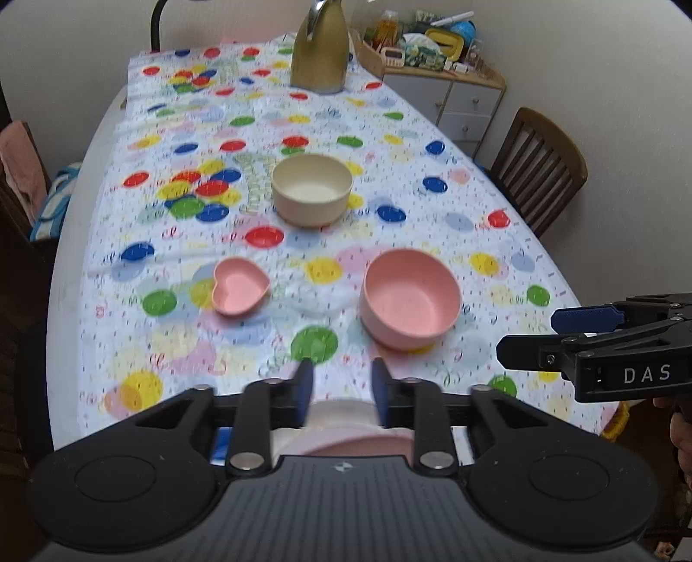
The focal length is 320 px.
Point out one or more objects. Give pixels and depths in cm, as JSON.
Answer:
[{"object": "gold kettle", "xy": [320, 52], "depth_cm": 59.3}, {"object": "cabinet", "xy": [450, 100], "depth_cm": 98.0}, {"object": "small pink heart dish", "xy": [239, 292], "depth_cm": 36.3}, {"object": "cream bowl", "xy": [312, 189], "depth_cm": 46.3}, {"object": "pink round bowl", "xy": [410, 298], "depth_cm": 38.8}]

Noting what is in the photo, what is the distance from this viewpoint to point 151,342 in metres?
0.310

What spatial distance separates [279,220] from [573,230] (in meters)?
1.075

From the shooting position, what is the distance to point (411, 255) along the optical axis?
1.202 feet

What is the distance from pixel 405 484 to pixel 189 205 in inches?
18.43

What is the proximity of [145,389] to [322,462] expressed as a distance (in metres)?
0.309

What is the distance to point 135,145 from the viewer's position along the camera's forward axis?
0.498 meters

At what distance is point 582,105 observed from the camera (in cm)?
73.1

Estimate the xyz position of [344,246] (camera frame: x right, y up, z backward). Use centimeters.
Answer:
(0.4, 5.4, -42.1)

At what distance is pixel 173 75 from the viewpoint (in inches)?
25.13

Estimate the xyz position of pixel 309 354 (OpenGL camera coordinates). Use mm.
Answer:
(-35, -69, -336)

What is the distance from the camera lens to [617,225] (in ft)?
2.537

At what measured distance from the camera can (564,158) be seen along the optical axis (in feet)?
2.766

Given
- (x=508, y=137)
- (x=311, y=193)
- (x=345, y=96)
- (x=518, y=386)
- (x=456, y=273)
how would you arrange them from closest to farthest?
1. (x=518, y=386)
2. (x=456, y=273)
3. (x=311, y=193)
4. (x=345, y=96)
5. (x=508, y=137)

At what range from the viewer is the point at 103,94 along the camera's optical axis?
708 mm

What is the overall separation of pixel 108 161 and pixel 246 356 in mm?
491

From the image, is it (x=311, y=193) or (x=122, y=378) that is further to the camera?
(x=311, y=193)

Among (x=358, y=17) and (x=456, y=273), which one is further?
(x=358, y=17)
